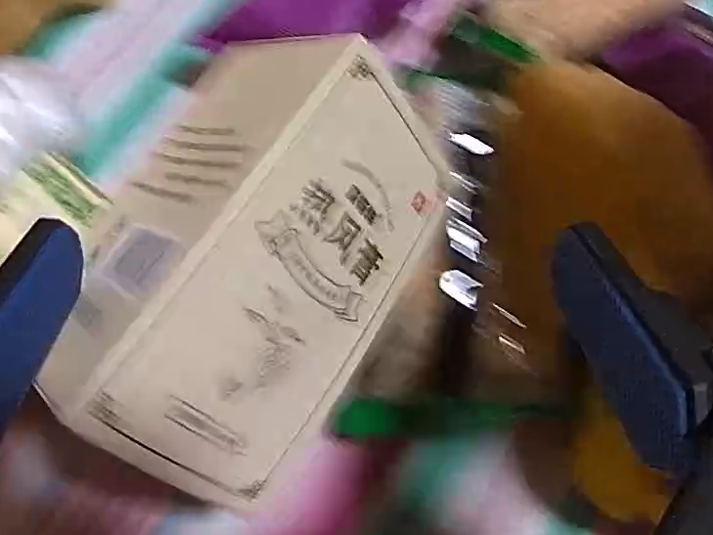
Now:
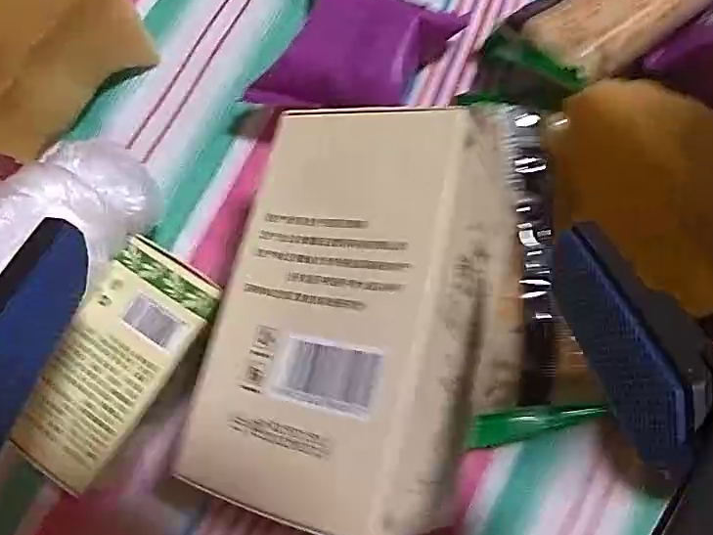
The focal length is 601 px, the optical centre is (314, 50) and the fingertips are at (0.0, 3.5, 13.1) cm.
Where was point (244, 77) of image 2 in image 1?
[195, 25]
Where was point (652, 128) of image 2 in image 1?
[608, 119]
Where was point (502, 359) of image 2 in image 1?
[414, 343]
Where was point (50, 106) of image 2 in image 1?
out of view
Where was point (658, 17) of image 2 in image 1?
[625, 13]
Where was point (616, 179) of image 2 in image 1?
[566, 169]
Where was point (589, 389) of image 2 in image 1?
[517, 387]
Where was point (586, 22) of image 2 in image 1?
[550, 10]
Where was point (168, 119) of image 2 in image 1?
[114, 55]
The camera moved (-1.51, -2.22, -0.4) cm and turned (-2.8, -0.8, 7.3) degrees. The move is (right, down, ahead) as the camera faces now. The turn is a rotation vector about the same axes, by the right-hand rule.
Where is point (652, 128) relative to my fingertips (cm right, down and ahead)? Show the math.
In image 1: (608, 119)
Lens distortion: too large to triangulate
Depth by eye ~ 14.7 cm
Right of the camera ~ 9.4 cm
Down from the camera ~ 2.2 cm
Offset = (right, down, depth) - fingertips = (9.4, 2.2, 14.7) - (0.0, 3.5, 13.1) = (9.4, -1.3, 1.6) cm
Between the fingers? no
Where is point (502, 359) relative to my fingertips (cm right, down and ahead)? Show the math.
In image 1: (414, 343)
Lens distortion: too large to triangulate
Depth by eye ~ 14.2 cm
Right of the camera ~ 5.1 cm
Down from the camera ~ 8.4 cm
Offset = (right, down, depth) - fingertips = (5.1, 8.4, 14.2) - (0.0, 3.5, 13.1) = (5.1, 4.9, 1.1) cm
Between the fingers? no
